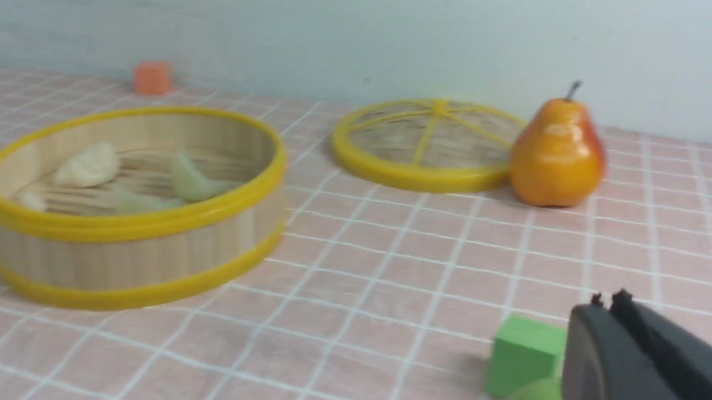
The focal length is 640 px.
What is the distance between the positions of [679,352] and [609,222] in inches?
16.01

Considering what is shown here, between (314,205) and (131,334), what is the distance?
18.7 cm

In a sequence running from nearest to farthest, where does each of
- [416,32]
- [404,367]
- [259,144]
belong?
[404,367] < [259,144] < [416,32]

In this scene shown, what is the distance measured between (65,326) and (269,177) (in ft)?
0.498

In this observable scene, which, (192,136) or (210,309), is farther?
(192,136)

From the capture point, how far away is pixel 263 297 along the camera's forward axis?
0.399m

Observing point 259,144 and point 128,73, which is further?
point 128,73

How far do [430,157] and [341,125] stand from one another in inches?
4.67

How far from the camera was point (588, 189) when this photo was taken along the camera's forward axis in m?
0.506

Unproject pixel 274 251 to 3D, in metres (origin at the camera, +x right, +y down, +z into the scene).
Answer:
(-0.057, 0.036, 0.447)

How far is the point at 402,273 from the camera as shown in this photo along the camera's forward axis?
423mm

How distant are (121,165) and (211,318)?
22.1 centimetres

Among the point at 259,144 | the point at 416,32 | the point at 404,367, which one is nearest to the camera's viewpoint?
the point at 404,367

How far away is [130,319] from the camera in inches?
15.06

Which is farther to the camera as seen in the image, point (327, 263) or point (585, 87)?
point (585, 87)

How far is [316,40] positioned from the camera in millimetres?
761

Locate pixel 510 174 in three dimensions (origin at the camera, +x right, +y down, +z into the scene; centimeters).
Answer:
(12.9, -2.1, 53.9)

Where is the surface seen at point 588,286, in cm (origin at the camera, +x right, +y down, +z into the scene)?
(14.6, 5.4, 40.8)

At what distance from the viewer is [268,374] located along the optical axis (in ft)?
1.110

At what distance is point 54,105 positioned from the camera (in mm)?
749

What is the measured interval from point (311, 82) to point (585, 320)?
2.303 ft

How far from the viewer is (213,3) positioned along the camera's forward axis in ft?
2.553

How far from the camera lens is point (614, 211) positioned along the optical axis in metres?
0.496
